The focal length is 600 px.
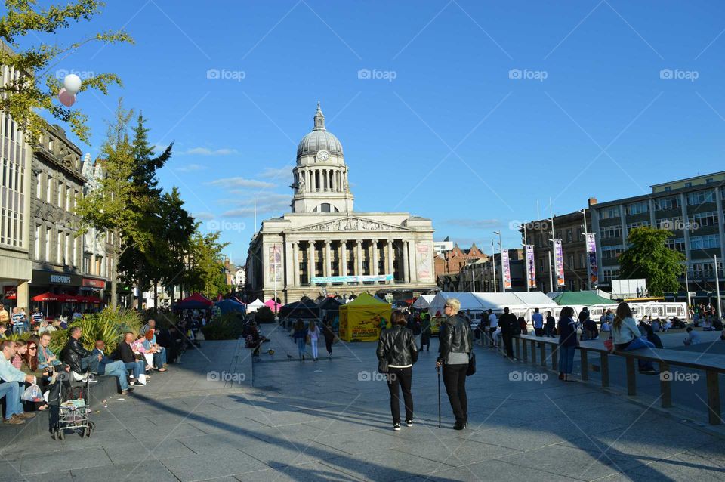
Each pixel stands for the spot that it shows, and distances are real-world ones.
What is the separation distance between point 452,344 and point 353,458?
2463 millimetres

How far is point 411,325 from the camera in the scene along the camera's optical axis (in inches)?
1298

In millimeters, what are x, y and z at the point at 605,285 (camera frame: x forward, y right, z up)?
(74875, 30188, -5493)

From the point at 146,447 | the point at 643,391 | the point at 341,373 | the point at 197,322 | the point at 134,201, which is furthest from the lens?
the point at 197,322

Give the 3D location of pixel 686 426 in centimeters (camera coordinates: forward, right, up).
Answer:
(807, 435, -248)

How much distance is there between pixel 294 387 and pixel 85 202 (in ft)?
59.5

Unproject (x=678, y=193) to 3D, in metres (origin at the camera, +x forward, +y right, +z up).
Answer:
(66.88, 35.10, 5.24)

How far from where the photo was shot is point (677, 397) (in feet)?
35.2

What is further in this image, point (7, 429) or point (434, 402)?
point (434, 402)

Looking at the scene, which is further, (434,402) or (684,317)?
(684,317)

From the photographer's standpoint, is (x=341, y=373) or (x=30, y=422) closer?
(x=30, y=422)

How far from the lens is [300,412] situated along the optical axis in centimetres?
1029

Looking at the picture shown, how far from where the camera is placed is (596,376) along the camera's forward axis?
14.1m

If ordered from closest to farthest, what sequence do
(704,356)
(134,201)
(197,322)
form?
1. (704,356)
2. (134,201)
3. (197,322)

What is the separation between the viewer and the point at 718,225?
62.9 meters

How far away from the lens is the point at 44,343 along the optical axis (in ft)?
38.7

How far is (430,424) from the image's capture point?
8.87 metres

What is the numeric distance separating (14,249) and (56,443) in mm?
26644

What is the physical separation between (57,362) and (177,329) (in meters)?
10.5

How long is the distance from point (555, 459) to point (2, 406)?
25.4ft

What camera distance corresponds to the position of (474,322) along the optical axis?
113 feet

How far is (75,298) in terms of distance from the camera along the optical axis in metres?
32.6

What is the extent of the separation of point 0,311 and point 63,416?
13093mm
